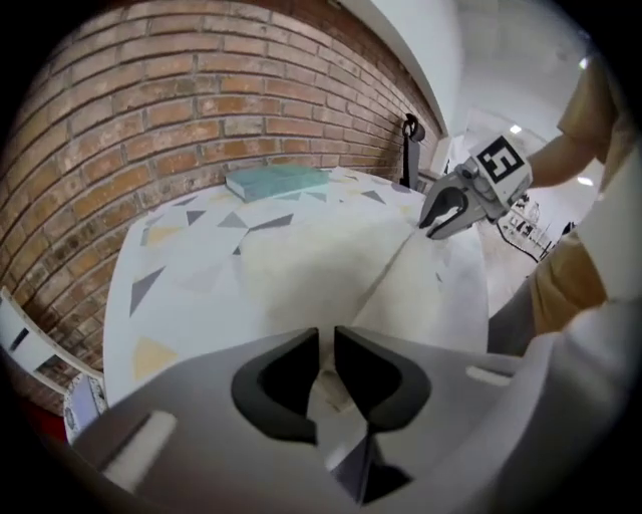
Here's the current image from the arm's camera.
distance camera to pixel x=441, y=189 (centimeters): 20.3
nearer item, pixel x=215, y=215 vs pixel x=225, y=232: pixel x=225, y=232
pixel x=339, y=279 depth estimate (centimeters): 16.1
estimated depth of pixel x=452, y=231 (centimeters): 19.5
